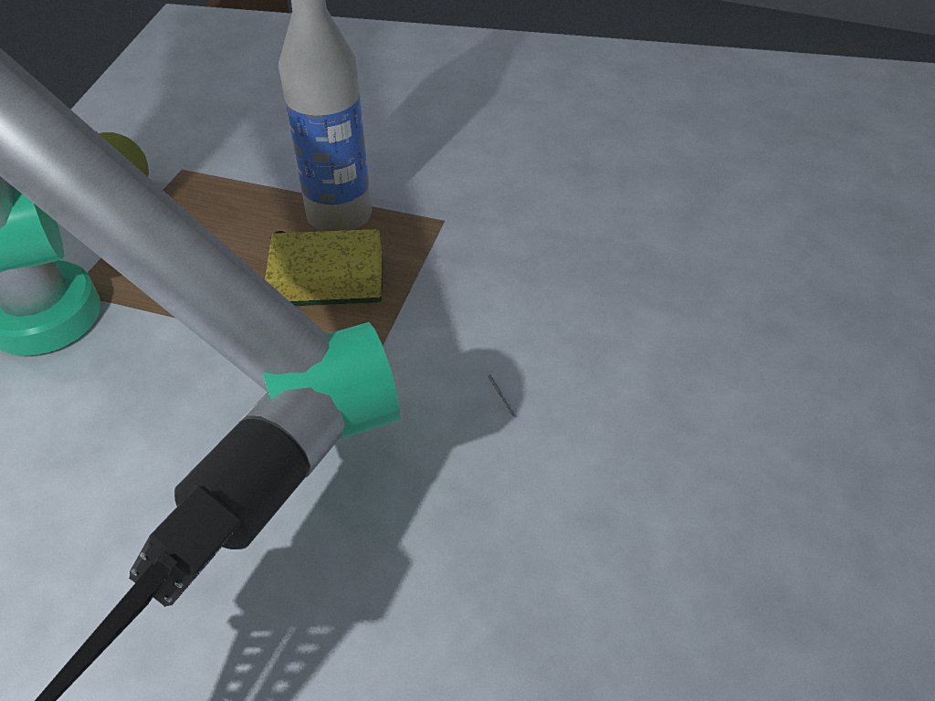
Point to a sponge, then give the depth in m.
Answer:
(326, 266), 0.790 m

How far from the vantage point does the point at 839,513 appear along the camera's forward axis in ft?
2.139

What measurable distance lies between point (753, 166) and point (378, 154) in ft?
1.545

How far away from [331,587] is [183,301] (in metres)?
0.245

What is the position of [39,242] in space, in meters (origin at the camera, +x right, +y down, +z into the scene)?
(-0.377, -0.095, 0.689)

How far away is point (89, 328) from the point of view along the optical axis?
2.555 ft

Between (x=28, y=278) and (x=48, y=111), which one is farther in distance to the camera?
(x=28, y=278)

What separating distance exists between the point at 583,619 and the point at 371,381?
24.1 cm

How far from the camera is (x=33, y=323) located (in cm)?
74.1

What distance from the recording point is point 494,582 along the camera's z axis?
609mm

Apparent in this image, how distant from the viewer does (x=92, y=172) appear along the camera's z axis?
502mm

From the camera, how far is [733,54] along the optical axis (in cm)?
116.5

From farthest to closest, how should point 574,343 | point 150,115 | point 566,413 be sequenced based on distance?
point 150,115
point 574,343
point 566,413

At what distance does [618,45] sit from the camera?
3.876 feet

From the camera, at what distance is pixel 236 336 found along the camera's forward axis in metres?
0.551

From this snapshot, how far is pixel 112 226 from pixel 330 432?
0.201m

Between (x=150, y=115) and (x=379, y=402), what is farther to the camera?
(x=150, y=115)

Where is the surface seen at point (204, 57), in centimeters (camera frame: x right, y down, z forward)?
(-38.6, -43.2, 115.0)
